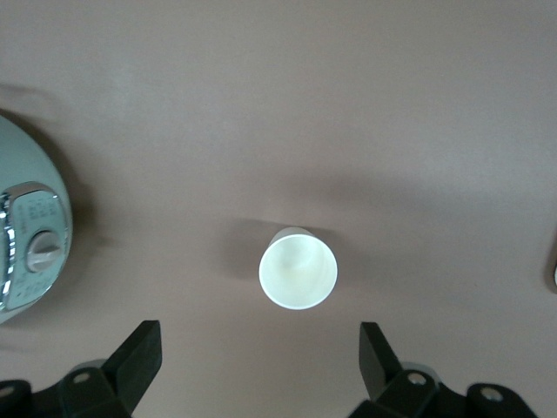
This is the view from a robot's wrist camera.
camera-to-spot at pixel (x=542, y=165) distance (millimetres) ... 405
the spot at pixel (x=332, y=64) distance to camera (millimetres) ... 377
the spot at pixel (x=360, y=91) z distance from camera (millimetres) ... 384
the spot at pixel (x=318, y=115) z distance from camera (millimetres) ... 387
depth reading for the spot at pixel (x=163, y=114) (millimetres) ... 382
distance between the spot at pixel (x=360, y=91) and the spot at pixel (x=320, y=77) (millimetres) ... 48
